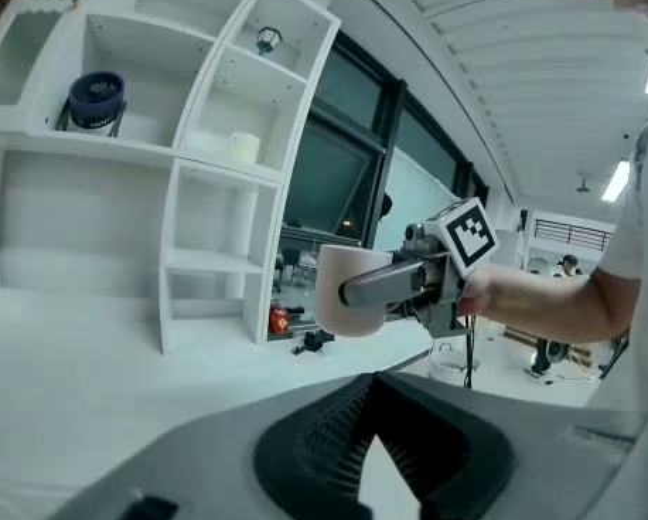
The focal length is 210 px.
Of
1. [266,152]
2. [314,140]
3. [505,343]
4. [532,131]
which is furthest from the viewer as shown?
[505,343]

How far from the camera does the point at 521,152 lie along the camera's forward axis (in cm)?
199.6

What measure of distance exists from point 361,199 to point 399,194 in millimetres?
489

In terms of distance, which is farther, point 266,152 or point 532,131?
point 532,131

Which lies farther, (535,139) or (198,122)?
(535,139)

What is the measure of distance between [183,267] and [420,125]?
2422 millimetres

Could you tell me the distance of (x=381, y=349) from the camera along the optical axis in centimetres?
155.4

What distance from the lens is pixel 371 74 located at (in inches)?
56.46

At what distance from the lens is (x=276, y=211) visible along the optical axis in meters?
0.608

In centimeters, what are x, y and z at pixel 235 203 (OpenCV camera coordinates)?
(-35.8, -22.7, 84.4)

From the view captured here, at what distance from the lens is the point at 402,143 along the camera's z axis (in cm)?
181.6

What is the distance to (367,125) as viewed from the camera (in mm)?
1549

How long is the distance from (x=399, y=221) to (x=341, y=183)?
733 mm

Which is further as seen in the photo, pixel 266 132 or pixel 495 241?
pixel 266 132

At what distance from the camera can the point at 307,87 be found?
564mm

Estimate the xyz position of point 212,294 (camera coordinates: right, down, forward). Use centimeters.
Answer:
(-46.0, 13.4, 85.1)

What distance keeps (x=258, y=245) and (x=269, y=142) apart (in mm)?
395

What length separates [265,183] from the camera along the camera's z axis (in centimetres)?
57.8

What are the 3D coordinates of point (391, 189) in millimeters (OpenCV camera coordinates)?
(585, -645, 1802)

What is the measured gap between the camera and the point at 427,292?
8.65 inches

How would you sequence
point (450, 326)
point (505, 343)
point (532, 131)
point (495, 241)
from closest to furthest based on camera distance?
1. point (495, 241)
2. point (450, 326)
3. point (532, 131)
4. point (505, 343)

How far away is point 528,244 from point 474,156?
4.168 metres

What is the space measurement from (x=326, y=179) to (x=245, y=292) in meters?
1.023
